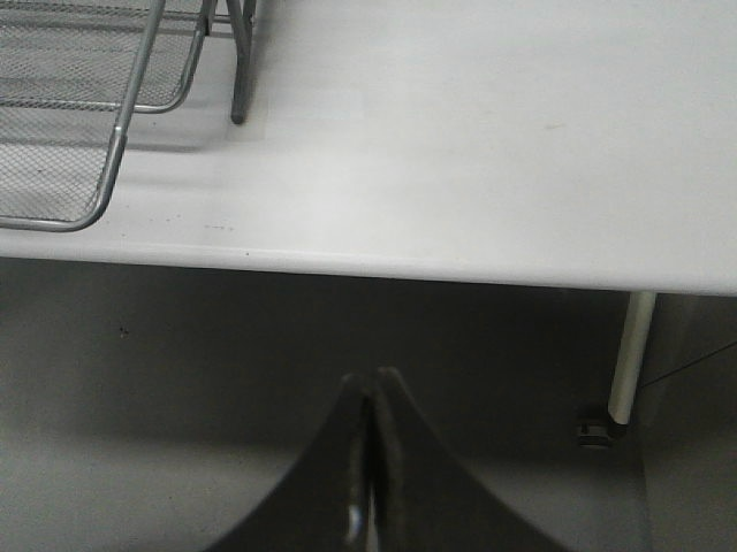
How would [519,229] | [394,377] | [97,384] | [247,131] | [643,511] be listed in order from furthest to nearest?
[97,384] → [643,511] → [247,131] → [519,229] → [394,377]

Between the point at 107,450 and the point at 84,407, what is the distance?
96 millimetres

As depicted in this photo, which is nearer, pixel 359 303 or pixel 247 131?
pixel 247 131

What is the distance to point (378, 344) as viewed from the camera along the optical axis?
111.2 cm

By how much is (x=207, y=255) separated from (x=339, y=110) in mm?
153

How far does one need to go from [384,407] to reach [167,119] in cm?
40.7

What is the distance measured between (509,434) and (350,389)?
3.352 ft

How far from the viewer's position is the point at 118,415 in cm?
107.4

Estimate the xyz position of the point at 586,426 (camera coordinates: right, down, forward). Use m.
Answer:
(0.399, 0.294, 1.028)

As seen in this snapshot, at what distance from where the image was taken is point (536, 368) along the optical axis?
108.8 centimetres

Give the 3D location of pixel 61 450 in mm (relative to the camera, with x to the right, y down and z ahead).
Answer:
(-558, 345, 1052)

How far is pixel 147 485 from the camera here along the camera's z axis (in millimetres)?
1025

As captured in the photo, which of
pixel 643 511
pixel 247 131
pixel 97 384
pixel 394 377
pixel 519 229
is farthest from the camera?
pixel 97 384

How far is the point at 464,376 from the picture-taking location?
3.560 feet

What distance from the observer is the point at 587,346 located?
3.619 feet

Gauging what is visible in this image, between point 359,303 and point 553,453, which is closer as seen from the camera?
point 553,453

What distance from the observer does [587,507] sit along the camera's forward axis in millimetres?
992

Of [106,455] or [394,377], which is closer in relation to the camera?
[394,377]

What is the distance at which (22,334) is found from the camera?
3.747ft

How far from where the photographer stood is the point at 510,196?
415 mm

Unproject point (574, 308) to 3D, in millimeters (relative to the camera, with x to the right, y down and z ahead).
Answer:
(416, 92, 1133)

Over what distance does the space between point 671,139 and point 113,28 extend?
1.486ft

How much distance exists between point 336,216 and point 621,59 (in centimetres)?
27.0
